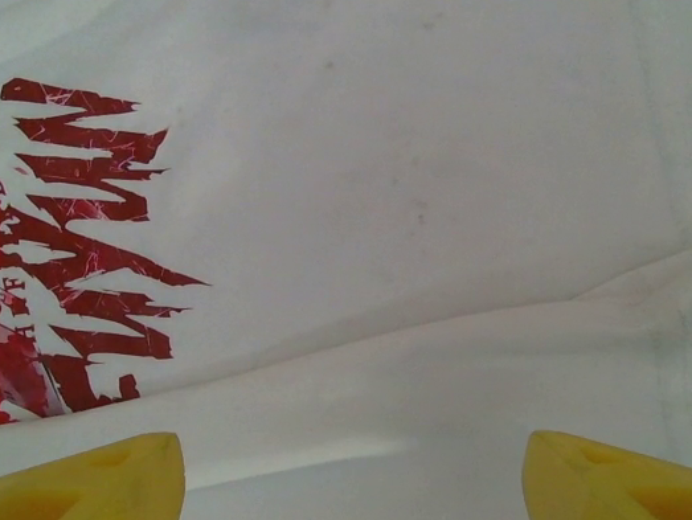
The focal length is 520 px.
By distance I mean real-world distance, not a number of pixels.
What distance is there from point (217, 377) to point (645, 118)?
0.157m

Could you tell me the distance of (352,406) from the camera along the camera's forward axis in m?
0.167

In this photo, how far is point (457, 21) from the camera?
6.24 inches

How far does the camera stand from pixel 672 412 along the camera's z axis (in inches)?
5.76

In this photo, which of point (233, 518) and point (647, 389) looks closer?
point (647, 389)

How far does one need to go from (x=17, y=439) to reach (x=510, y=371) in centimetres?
18.1

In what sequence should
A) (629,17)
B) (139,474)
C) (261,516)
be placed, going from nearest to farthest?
(139,474)
(629,17)
(261,516)

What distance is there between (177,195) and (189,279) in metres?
0.030

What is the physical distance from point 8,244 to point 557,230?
0.646ft

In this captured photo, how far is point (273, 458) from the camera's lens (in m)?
0.174

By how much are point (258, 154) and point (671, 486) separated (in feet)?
0.472

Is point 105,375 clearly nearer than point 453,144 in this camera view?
No

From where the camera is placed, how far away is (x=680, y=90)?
0.475ft

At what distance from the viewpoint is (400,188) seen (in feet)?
0.535

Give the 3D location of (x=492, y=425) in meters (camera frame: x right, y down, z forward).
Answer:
(0.045, 0.051, 0.158)

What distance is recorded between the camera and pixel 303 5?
170 millimetres

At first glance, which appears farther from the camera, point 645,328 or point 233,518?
point 233,518

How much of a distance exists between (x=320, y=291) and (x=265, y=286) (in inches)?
0.76

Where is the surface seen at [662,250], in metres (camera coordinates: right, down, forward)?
(0.091, -0.003, 0.147)

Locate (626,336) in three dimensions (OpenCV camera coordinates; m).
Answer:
(0.082, 0.022, 0.149)

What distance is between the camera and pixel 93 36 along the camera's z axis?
0.189m

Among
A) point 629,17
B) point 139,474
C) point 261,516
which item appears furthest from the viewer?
point 261,516

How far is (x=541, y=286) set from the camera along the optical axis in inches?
6.06
